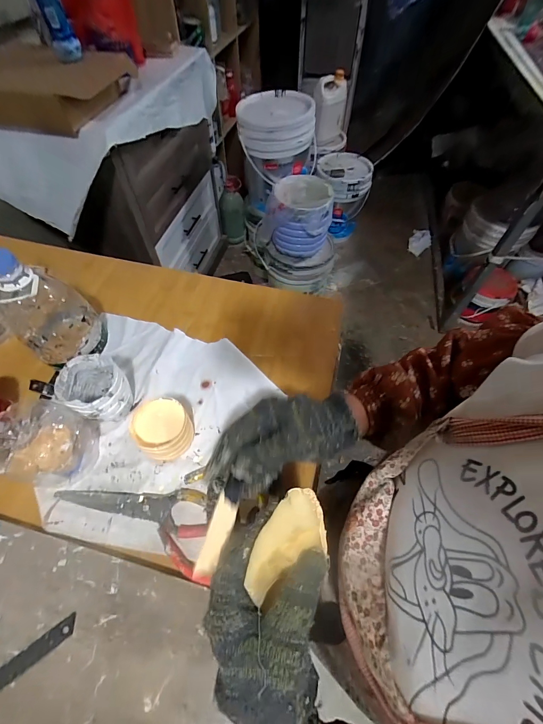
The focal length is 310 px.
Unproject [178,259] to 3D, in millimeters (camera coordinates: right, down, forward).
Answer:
(-420, -463, 1419)

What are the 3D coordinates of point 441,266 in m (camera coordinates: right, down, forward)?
(0.933, -0.521, 1.721)

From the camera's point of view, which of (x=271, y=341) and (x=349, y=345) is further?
(x=349, y=345)

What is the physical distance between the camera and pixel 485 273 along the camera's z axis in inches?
48.27

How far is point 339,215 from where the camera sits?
5.646 feet

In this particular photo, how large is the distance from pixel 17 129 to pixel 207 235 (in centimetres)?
83.4

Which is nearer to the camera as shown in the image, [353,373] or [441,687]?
[441,687]

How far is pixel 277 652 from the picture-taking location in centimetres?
19.3

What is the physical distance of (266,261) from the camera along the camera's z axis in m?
1.318

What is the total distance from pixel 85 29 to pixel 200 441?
120.3 cm

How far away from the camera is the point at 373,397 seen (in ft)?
1.039

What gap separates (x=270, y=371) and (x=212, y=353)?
0.092 meters

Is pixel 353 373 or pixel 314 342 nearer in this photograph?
pixel 314 342

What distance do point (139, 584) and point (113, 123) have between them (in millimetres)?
1009

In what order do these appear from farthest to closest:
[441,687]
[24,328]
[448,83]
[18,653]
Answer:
1. [448,83]
2. [24,328]
3. [18,653]
4. [441,687]

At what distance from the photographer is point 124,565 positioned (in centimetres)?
32.7

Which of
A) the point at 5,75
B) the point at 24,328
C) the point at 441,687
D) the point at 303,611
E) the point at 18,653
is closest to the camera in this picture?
the point at 441,687

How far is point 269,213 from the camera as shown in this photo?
121.8 centimetres

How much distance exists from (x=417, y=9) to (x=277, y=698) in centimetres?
245.5

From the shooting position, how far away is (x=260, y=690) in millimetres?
187

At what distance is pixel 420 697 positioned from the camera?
0.164 m

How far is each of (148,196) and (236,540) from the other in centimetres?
117.1

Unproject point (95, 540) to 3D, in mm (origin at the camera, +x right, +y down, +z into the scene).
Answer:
(-196, 198, 348)
